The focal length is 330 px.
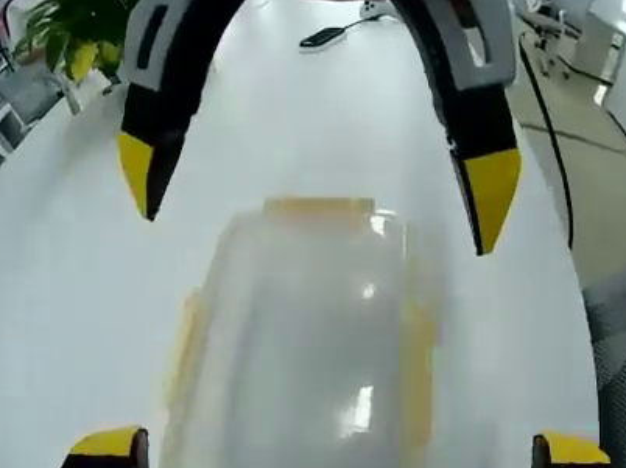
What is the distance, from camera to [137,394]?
7.83 inches

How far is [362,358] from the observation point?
0.640 ft

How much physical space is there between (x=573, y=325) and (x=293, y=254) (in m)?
0.223

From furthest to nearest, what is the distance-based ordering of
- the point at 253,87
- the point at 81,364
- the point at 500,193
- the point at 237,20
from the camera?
the point at 237,20 > the point at 253,87 > the point at 81,364 > the point at 500,193

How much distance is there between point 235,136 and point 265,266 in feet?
0.639

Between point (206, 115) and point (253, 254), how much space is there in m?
0.264

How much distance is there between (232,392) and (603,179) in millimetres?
2253

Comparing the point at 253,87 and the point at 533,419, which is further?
the point at 253,87

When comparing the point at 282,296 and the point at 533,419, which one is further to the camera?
the point at 282,296

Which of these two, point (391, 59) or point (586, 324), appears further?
point (391, 59)

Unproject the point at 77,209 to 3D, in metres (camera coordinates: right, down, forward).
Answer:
(-0.313, -0.046, 0.356)

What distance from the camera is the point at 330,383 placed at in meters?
0.188

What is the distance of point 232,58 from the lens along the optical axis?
0.565 m

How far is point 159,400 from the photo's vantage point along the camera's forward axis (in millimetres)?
194

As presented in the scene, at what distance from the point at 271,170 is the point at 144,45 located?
0.754 ft

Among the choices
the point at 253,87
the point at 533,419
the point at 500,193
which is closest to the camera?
the point at 500,193

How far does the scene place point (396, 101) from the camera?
14.86 inches

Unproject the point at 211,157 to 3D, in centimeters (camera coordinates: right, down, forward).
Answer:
(-11.5, -8.8, 35.3)

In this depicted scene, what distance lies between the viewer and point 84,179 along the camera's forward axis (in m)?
0.397

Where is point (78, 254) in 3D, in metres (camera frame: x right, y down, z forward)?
(-0.264, 0.011, 0.302)

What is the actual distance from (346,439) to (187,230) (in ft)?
0.719

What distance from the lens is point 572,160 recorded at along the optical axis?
1536 millimetres

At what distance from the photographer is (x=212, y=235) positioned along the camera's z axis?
27.9 cm
